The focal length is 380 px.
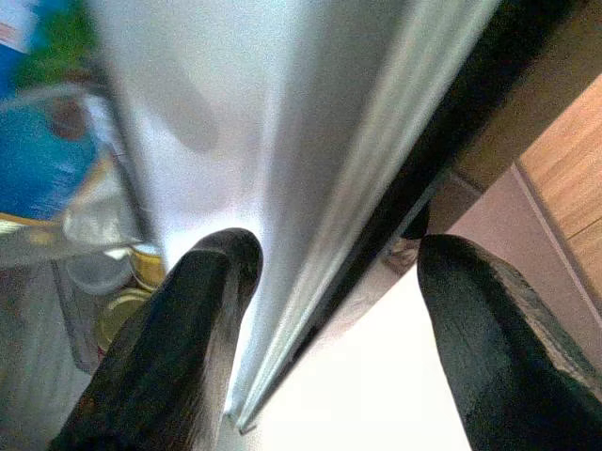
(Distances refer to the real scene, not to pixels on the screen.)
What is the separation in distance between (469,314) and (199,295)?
52 millimetres

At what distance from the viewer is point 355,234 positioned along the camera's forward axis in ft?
0.369

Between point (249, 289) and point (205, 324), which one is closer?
point (205, 324)

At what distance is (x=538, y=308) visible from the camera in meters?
0.067

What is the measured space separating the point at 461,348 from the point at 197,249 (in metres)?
0.057

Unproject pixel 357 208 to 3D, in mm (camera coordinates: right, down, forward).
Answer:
(16, -3, 105)

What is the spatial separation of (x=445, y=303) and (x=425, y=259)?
0.012 meters

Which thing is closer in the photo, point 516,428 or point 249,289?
point 516,428

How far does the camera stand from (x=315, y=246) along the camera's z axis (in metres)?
0.123

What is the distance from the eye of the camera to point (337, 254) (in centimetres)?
12.3

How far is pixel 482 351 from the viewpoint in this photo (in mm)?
71

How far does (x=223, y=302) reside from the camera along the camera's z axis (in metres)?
0.070

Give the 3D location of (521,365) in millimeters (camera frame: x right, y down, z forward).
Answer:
(36, 24, 62)

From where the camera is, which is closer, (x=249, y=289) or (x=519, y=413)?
(x=519, y=413)

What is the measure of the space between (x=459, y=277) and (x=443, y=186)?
2.2 cm

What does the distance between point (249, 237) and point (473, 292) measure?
0.051m

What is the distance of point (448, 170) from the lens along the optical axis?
0.085 m

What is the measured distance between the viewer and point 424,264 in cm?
9.0

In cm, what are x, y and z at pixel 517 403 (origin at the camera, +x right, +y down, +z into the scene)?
(3.5, 2.9, 6.1)

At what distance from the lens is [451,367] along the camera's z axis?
0.078 m

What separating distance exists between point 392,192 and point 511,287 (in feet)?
0.119
